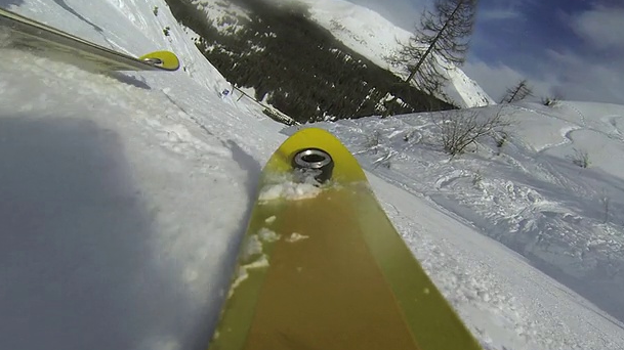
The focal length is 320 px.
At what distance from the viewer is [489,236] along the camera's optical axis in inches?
223

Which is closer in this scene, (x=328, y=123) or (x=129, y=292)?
(x=129, y=292)

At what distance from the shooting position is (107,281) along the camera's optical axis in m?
1.42

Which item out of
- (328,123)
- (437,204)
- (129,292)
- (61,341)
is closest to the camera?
(61,341)

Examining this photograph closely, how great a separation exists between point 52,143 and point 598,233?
8.06 m

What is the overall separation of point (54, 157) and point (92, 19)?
6317 mm

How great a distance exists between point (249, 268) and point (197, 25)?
72653 millimetres

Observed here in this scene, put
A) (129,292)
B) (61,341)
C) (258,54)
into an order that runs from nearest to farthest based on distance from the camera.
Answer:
(61,341) < (129,292) < (258,54)

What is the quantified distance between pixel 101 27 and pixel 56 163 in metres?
6.22

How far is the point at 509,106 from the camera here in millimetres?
13020

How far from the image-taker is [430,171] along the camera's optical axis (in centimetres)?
817

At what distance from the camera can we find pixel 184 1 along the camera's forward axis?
75480 mm

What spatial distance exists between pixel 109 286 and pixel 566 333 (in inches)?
123

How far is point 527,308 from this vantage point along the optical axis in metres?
2.55

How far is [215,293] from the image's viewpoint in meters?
1.53

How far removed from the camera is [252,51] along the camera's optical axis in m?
67.0

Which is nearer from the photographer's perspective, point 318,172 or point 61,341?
point 61,341

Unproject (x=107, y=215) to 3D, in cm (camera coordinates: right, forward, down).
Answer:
(-112, 174, 22)

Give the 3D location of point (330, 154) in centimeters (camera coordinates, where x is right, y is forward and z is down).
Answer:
(16, 279, -18)

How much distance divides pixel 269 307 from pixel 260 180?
1.14 m

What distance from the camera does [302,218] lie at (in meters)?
2.08

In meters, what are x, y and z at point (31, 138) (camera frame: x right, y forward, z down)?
(-1.76, 1.99, -0.23)

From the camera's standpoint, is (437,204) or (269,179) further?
(437,204)
